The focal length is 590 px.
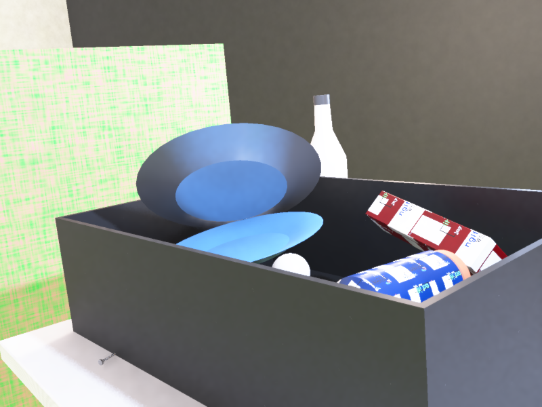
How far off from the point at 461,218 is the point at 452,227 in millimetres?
142

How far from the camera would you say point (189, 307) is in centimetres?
60.6

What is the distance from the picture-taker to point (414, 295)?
1.648ft

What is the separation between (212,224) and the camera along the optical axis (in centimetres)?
89.6

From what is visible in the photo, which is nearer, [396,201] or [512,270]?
[512,270]

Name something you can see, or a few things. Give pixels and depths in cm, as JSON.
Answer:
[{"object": "plate", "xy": [228, 174], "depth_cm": 76.6}, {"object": "box", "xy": [433, 232], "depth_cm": 68.1}]

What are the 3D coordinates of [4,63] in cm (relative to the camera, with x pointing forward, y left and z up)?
(112.9, 51.1, 26.8)

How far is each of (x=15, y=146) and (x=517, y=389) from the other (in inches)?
39.56

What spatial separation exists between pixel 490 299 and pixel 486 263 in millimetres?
198

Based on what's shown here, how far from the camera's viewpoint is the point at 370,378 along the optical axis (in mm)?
436

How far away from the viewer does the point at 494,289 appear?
1.482 ft

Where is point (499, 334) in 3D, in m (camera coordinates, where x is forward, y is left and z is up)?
(0.463, -0.180, -0.103)

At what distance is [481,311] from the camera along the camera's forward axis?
44.0 cm

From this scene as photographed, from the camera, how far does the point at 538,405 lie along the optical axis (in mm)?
526

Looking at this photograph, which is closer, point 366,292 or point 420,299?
point 366,292

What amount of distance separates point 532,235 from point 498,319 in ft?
1.02

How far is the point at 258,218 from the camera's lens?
2.836ft

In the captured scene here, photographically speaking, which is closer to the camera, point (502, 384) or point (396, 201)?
point (502, 384)
